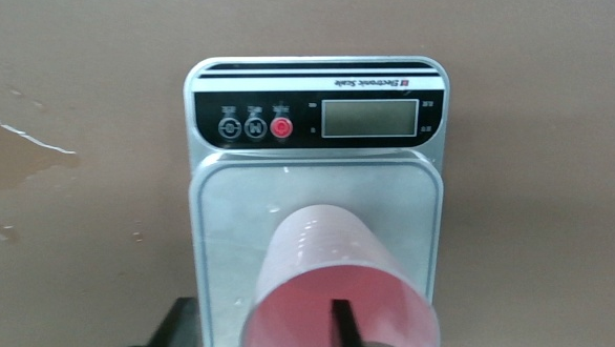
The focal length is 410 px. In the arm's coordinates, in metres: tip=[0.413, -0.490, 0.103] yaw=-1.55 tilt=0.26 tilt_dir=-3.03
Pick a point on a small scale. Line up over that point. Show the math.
Small scale: pixel (233, 225)
Spot straight below the gripper: (263, 320)
Gap right in the picture ≈ -0.020 m
Gap up in the picture ≈ 0.001 m
Picture right, in the arm's axes = (cos(yaw), sin(yaw)) = (cos(-1.55), sin(-1.55)) = (0.021, -1.000)
Picture up, in the arm's axes = (-sin(yaw), cos(yaw)) = (1.000, 0.021)
Move = gap right · picture right + gap up · picture up = -0.020 · (0.021, -1.000) + 0.001 · (1.000, 0.021) = (0.001, 0.020) m
Goal = tip + move = (0.413, -0.490) + (0.001, 0.020) = (0.414, -0.470) m
Distance to move = √(0.001² + 0.020²) = 0.02002 m
Lined up to begin with (within 0.02 m)? 0.02002 ≥ 0.02, so no
